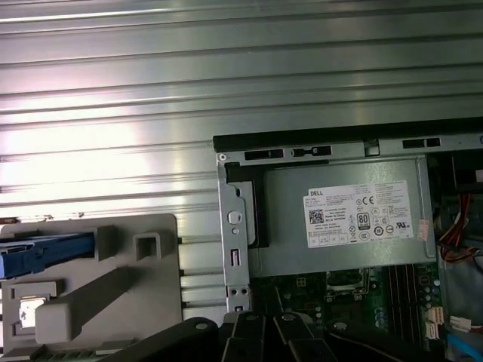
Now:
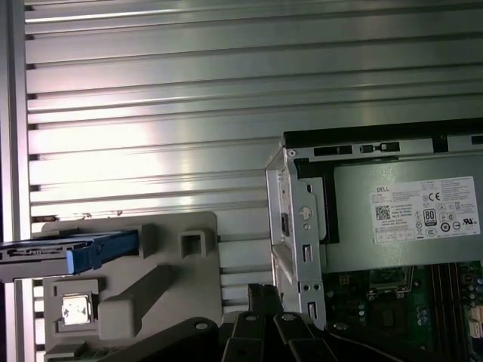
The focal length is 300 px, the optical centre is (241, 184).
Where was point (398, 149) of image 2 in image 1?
[329, 153]
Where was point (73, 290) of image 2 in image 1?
[31, 293]
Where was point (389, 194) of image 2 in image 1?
[322, 198]
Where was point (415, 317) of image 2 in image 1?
[373, 318]
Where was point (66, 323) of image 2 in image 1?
[24, 326]
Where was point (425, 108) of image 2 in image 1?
[386, 111]
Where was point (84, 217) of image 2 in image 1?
[46, 219]
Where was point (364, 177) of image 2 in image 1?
[297, 181]
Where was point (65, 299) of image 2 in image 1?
[22, 302]
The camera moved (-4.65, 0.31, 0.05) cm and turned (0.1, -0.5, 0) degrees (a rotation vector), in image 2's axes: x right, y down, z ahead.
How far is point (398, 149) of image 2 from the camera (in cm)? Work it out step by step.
Match in image 1: (329, 153)
Lens distortion: small
Without the rotation = (329, 153) rotated by (-0.1, 0.5, 0) degrees = (332, 153)
Disparity in x = 332 - 398 = -66 px
Pixels from centre = 332 - 241 = 91 px
Depth = (focal length * move right - pixels from centre * move ahead) / disparity = (300 * (-4.65) - 91 * 0.05) / (-66) = (-1395 - 4.55) / (-66) = -1399.55 / (-66) = 21.2 cm
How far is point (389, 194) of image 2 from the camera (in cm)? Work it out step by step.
Match in image 1: (322, 198)
Lens distortion: small
Without the rotation = (322, 198) rotated by (-0.1, 0.5, 0) degrees = (325, 199)
Disparity in x = 325 - 389 = -64 px
Pixels from centre = 325 - 241 = 84 px
Depth = (focal length * move right - pixels from centre * move ahead) / disparity = (300 * (-4.65) - 84 * 0.05) / (-64) = (-1395 - 4.2) / (-64) = -1399.2 / (-64) = 21.9 cm
